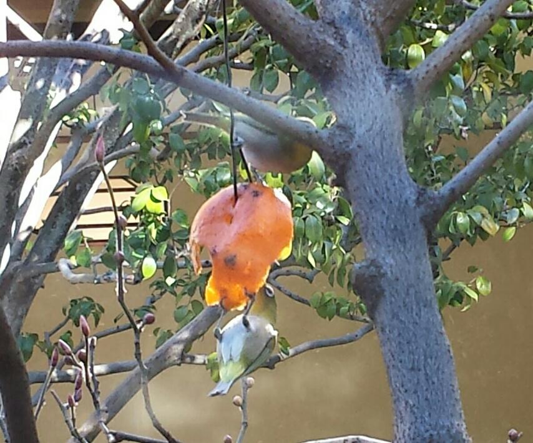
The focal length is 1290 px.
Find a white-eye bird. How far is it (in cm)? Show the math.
Pixel: (259, 143)
Edge pixels: (183, 111), (304, 164)
Size in the image = √((304 - 183)² + (164 - 111)²) = 132 px
True size ≈ 8.8 cm
Depth = focal length × true size / size in the image = 1290 × 8.8 / 132 = 86.0 cm
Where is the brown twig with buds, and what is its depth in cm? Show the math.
Pixel: (47, 380)
Edge pixels: (35, 420), (57, 347)
Size in the image = √((57 - 35)² + (420 - 347)²) = 76 px
True size ≈ 6.6 cm
Depth = focal length × true size / size in the image = 1290 × 6.6 / 76 = 112.0 cm
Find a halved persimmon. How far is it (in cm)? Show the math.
Pixel: (241, 240)
Edge pixels: (216, 304), (262, 185)
Size in the image = √((262 - 216)² + (304 - 185)²) = 128 px
True size ≈ 8.3 cm
Depth = focal length × true size / size in the image = 1290 × 8.3 / 128 = 83.6 cm
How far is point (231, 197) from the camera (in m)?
0.857
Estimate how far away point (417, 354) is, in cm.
80.6
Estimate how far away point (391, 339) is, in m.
0.816
